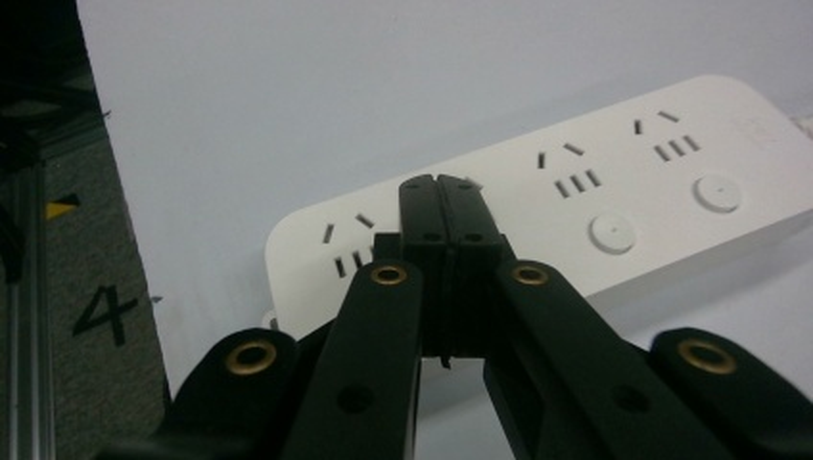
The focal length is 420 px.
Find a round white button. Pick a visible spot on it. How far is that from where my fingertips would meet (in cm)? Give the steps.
Where the fingertips would meet: pixel (443, 237), depth ≈ 11.2 cm
Round white button: pixel (610, 227), depth ≈ 14.2 cm
Ahead = object depth - fingertip depth = 14.2 - 11.2 = 3.0 cm
Right of the fingertips ≈ 6.0 cm
Down from the fingertips ≈ -0.3 cm
Distance = √(ahead² + right² + down²) = √(3.0² + 6.0² + (-0.3)²) = 6.7 cm
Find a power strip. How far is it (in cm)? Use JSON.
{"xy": [635, 192], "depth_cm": 14.9}
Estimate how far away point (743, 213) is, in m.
0.14
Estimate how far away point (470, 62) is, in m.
0.24
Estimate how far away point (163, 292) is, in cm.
18.3
